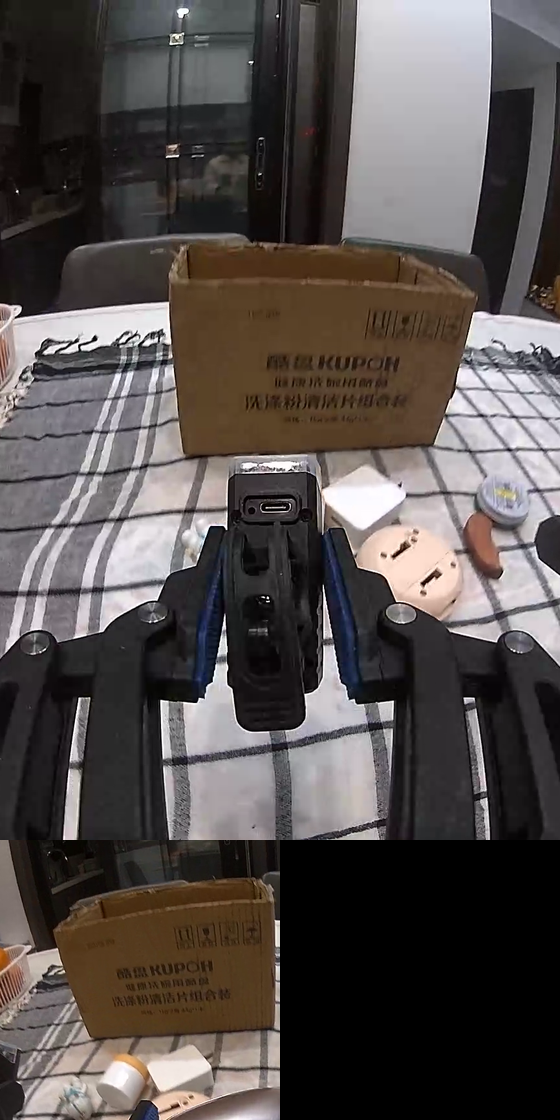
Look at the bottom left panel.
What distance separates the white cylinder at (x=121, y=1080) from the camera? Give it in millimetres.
254 millimeters

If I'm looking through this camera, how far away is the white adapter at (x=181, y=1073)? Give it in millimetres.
259 millimeters

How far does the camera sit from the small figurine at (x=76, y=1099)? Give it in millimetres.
261 millimeters

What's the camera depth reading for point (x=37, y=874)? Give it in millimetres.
1794 millimeters

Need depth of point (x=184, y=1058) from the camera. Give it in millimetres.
275 millimeters

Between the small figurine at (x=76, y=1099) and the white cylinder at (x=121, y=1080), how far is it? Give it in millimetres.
51 millimeters

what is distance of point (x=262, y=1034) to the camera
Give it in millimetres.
305 millimeters

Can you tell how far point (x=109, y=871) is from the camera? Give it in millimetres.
1625 millimeters

